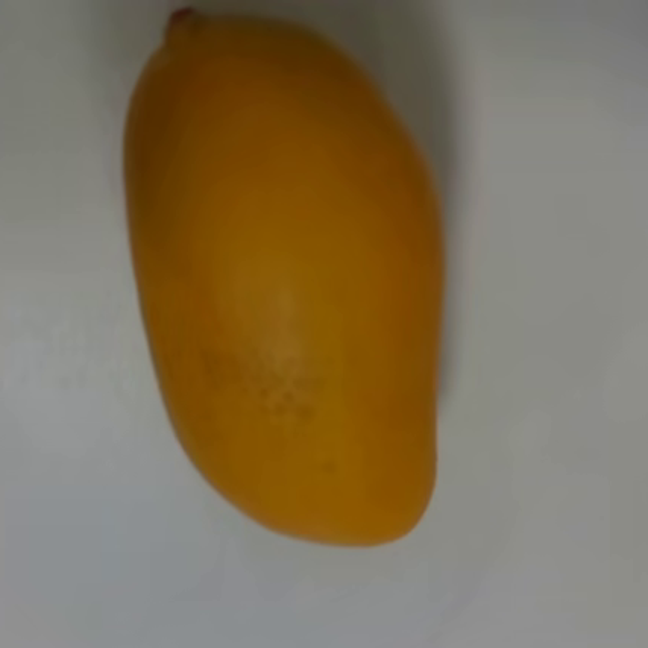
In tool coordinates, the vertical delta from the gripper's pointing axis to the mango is 27 millimeters up.
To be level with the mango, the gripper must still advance 61 millimeters.
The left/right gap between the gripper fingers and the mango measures 6 millimeters to the left.
